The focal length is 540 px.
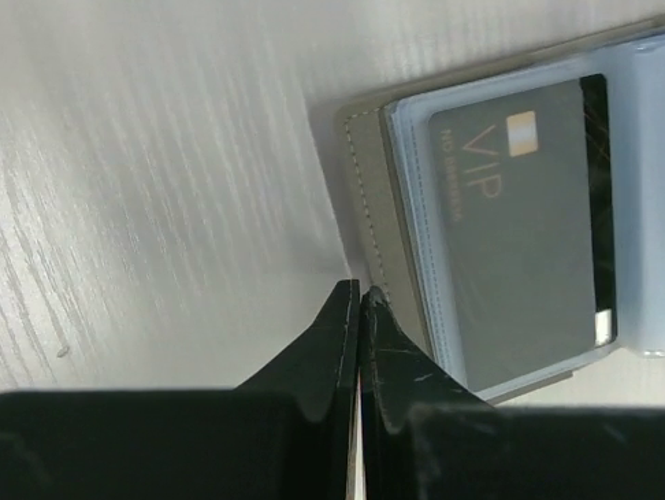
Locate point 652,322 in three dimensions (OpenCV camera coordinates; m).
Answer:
(0.101, 0.023, 0.164)

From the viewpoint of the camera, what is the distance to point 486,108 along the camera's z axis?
14.1 cm

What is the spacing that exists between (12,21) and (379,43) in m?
0.089

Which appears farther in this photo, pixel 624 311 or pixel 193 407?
pixel 624 311

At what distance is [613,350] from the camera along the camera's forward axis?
0.174 m

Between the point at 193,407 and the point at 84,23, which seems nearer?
the point at 193,407

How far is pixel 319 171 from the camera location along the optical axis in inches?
5.83

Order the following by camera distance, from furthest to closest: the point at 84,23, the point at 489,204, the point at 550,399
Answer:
1. the point at 550,399
2. the point at 489,204
3. the point at 84,23

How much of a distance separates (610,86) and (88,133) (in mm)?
142

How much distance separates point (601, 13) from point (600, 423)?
0.153 metres

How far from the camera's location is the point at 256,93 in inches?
5.48

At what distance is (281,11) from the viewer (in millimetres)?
134

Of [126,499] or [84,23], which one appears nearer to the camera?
[126,499]

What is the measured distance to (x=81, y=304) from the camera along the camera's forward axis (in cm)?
14.8

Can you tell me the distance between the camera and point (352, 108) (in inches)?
5.64

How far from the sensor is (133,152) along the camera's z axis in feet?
0.454

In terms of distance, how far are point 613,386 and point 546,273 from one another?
2.52 inches

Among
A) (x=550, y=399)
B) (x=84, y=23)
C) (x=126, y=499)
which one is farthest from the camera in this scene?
(x=550, y=399)

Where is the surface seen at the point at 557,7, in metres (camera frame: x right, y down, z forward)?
(0.064, -0.069, 0.145)

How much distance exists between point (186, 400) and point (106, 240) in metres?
0.121

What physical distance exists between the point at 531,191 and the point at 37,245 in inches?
5.32

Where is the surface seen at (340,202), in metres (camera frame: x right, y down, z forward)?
(0.002, -0.014, 0.152)

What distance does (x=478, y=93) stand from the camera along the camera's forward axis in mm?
140
